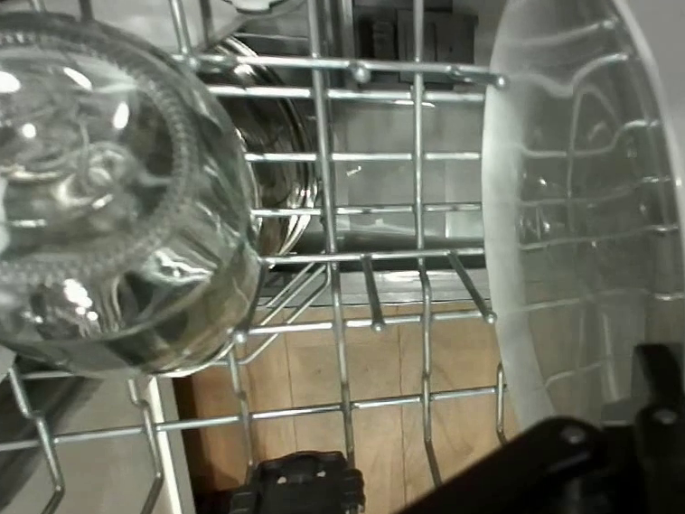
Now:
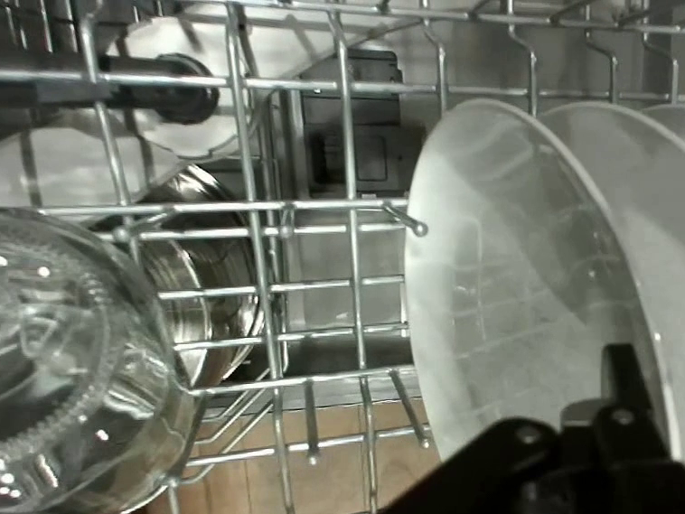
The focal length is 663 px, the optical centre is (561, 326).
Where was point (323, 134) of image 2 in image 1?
[373, 18]
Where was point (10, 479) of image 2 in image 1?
[93, 300]
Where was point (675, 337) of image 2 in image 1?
out of view
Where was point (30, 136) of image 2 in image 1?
out of view
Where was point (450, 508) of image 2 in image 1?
on the gripper
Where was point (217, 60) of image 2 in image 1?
out of view
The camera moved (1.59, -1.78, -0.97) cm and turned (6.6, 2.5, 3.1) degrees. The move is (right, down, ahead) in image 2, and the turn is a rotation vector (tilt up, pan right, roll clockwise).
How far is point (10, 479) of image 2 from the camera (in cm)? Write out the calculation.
Match in image 1: (93, 300)
Lens distortion: small
Corrected for the turn = (93, 300) rotated by (-6.6, -2.5, -3.1) degrees = (47, 404)
Parallax in y = 404 - 479 = -75 px
Pixels from centre = 404 - 326 = 78 px
Depth = (focal length × move down - pixels from centre × move ahead) / parallax = (663 × (-1.78) - 78 × (-0.97)) / (-75) = (-1180.14 - (-75.66)) / (-75) = -1104.48 / (-75) = 14.7 cm
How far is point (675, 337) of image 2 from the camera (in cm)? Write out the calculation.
Match in image 1: out of view, so can't triangulate
Depth by eye ≈ 22.2 cm
